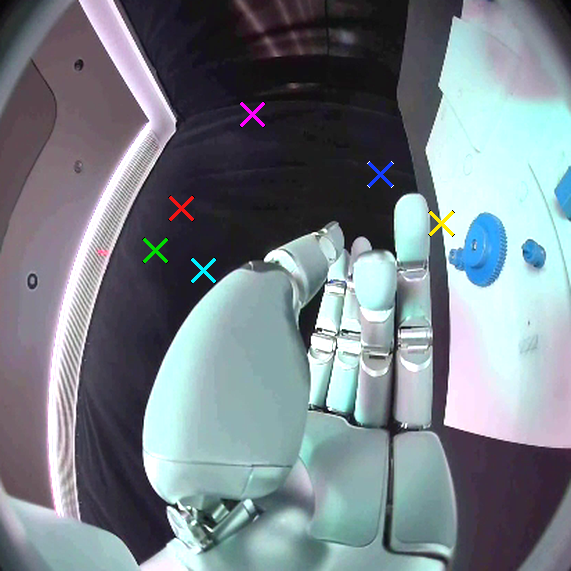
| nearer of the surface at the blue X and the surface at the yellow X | the surface at the yellow X |
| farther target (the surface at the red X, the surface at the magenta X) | the surface at the magenta X |
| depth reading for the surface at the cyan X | 716 millimeters |
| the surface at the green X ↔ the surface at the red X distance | 220 millimeters |
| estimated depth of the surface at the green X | 821 millimeters |
